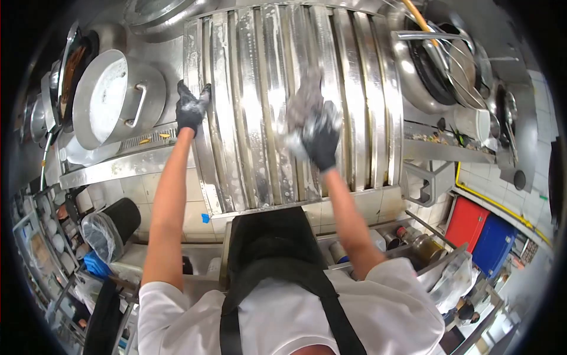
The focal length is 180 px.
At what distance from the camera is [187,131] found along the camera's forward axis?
1.183ft

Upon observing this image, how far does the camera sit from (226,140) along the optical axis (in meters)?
0.451

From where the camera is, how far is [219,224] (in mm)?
1438

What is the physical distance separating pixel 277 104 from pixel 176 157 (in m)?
0.277

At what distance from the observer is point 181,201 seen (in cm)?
31.0

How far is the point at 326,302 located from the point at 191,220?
5.028 feet

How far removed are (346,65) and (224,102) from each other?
36.2cm

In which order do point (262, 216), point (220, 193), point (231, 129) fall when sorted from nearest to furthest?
point (231, 129), point (220, 193), point (262, 216)

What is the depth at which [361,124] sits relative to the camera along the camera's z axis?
48.2 cm

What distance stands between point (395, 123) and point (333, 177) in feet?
1.029

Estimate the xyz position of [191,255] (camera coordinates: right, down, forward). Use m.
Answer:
(-0.978, 0.742, 1.554)

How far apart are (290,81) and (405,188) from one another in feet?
5.226

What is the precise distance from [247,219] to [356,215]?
521 millimetres

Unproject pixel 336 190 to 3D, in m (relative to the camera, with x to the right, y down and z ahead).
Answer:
(0.117, 0.018, 0.418)

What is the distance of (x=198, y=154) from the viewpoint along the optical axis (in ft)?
1.479

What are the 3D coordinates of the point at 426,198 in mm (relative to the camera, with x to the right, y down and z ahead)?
(1277, 141, 1295)

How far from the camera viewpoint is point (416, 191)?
1.589 metres

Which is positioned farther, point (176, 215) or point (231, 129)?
point (231, 129)

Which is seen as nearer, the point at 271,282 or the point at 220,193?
the point at 271,282

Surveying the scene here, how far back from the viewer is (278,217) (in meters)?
0.764

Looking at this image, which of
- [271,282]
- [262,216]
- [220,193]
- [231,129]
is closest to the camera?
[271,282]

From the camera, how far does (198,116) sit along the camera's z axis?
0.385 metres
